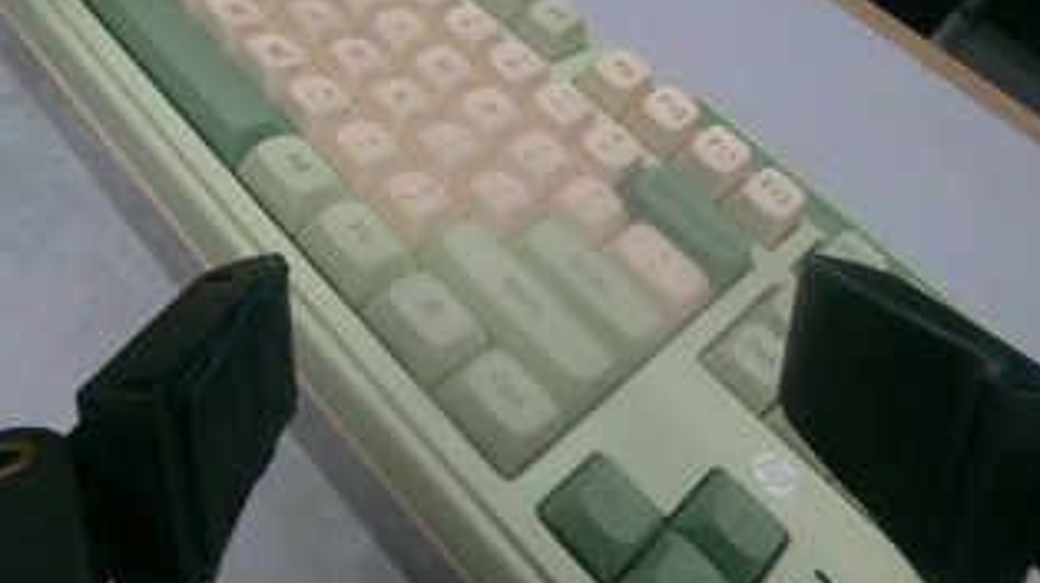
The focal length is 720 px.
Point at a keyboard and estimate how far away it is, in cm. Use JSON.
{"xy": [359, 97], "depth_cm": 18.8}
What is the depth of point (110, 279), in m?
0.164
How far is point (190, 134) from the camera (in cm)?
17.0
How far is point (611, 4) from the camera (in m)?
0.319
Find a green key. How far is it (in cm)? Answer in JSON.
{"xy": [597, 511], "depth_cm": 13.2}
